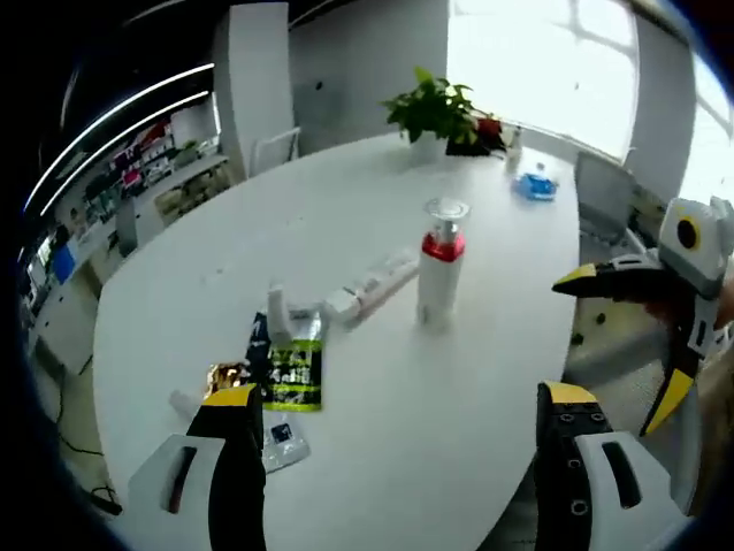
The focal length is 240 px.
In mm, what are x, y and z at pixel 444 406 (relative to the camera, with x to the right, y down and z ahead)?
(82, 142, 228)

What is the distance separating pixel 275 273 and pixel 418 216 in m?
0.322

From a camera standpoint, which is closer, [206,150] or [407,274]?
[407,274]

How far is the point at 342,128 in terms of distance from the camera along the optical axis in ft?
8.186

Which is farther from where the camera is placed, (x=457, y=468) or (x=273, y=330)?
(x=273, y=330)

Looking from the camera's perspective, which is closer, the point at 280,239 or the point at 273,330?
the point at 273,330

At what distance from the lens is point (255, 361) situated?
28.8 centimetres

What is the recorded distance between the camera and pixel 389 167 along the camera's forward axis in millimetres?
809

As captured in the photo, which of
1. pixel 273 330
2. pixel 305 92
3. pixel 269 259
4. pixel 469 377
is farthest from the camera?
pixel 305 92

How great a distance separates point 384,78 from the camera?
1861mm

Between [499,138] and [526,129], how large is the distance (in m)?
0.782

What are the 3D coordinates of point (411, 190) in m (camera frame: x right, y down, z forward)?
(0.118, -0.235, 0.636)

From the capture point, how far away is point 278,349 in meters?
0.299

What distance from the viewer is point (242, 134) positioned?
193.3 cm

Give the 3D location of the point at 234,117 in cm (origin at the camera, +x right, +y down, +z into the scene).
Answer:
(-135.9, -155.3, 177.6)

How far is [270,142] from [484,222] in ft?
3.297

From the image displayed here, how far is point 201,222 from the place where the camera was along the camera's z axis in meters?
0.666

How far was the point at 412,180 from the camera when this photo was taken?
69.8 cm

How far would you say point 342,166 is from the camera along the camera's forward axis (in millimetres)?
872

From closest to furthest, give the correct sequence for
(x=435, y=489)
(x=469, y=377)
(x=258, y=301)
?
(x=435, y=489) < (x=469, y=377) < (x=258, y=301)

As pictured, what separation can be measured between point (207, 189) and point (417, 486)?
13.890 feet

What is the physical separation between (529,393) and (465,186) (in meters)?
0.604

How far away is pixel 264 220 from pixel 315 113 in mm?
2744
